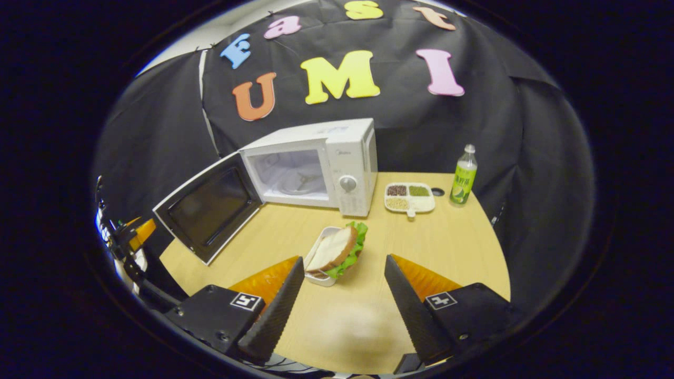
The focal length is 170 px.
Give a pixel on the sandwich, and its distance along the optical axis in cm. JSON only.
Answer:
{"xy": [337, 250], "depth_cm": 25.1}

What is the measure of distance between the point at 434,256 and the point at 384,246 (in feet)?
0.406

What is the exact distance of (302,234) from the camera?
1.472ft

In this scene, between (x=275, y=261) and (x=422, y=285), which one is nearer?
(x=422, y=285)

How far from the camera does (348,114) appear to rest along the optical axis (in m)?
0.699

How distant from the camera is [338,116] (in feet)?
2.351

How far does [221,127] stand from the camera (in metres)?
0.853

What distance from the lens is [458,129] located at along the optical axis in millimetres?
555

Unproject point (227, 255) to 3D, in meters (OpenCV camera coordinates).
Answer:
(-0.339, 0.213, 0.395)

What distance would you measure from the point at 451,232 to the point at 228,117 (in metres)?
1.288

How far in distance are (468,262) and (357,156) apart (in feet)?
1.258

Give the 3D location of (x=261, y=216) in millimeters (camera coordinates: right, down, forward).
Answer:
(-275, 92, 548)

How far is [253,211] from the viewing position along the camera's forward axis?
55.3 cm

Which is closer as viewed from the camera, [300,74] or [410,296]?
[410,296]

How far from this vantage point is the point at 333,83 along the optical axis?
2.038ft

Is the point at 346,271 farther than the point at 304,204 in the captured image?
No

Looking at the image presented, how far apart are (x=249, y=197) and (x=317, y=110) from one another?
554 millimetres

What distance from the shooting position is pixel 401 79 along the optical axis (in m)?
0.524
